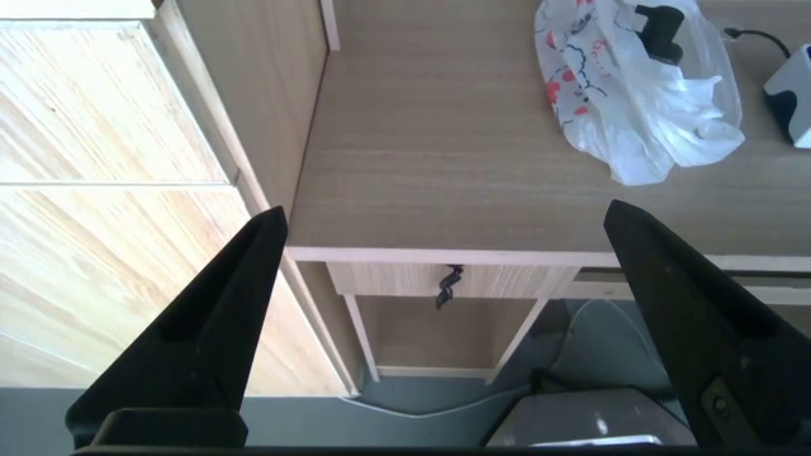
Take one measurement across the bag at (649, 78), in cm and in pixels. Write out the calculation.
Physical span ≈ 22.1 cm
Endpoints: (553, 104), (728, 57)
Apparent span = √((728 - 553)² + (104 - 57)²) = 181 px
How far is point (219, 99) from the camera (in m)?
0.257
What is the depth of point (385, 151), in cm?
47.6
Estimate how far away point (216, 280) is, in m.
0.095
